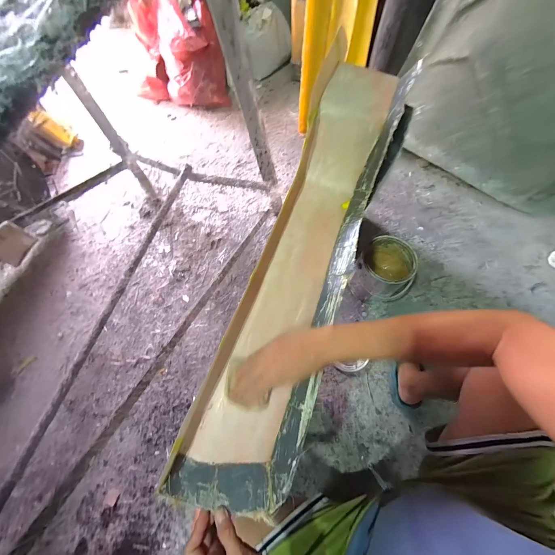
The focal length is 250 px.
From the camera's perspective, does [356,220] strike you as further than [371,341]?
Yes

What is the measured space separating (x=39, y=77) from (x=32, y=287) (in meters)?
1.121

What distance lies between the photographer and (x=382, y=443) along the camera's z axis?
2.430 ft

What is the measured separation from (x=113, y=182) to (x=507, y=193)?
1664mm

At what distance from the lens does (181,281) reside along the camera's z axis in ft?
3.202

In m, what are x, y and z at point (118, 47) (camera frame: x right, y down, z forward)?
(-0.850, -1.233, 1.317)

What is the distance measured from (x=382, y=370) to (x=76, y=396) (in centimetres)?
103.5

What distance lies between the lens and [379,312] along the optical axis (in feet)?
2.905

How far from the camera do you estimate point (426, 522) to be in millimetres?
286

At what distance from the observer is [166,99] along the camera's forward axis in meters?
1.361

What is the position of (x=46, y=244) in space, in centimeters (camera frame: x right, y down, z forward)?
(-102.7, -14.6, 109.3)

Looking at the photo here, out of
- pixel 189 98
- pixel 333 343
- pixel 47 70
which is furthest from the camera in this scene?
pixel 189 98

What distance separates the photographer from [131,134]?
127.8 cm

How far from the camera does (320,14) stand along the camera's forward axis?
2.869 ft

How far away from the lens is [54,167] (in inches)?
49.68

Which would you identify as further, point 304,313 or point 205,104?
point 205,104

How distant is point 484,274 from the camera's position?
91.5 centimetres

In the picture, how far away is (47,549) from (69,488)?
0.647m

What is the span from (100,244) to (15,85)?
0.994 m

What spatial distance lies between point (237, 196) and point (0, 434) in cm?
118.9

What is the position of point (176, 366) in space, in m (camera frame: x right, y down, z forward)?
(-0.351, 0.311, 0.858)

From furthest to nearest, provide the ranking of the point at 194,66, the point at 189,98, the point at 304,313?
the point at 189,98 > the point at 194,66 > the point at 304,313

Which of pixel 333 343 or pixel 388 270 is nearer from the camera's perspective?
pixel 333 343
